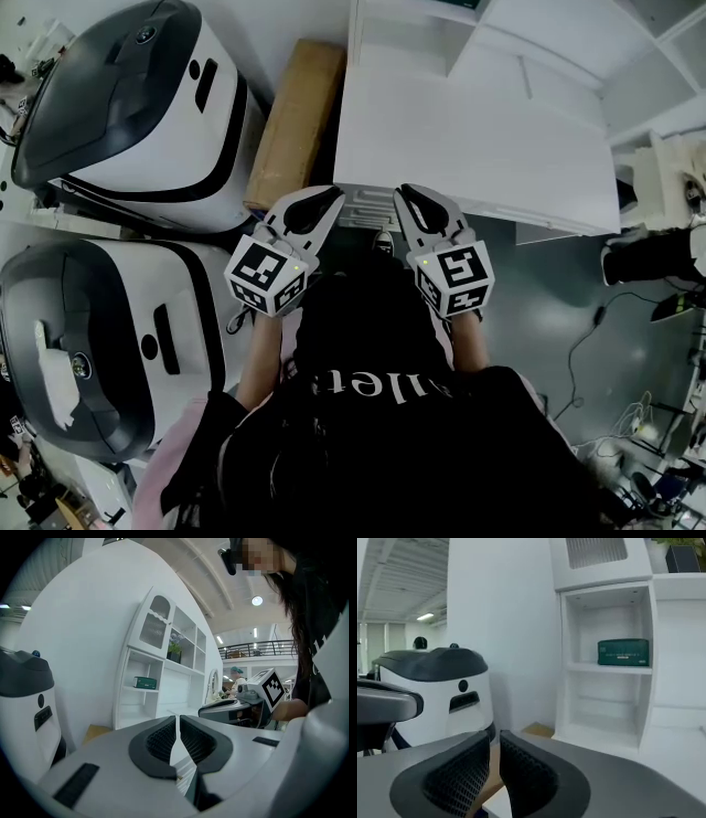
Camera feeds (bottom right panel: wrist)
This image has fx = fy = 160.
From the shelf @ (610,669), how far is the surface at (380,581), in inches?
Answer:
158.3in
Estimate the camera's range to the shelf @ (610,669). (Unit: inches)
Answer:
18.3in
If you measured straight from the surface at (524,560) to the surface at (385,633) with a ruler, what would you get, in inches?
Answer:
253.6in
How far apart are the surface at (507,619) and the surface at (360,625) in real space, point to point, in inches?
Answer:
258.3in
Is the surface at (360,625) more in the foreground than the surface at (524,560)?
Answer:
no
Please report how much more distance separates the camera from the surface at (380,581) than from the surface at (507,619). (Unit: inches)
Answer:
37.5in
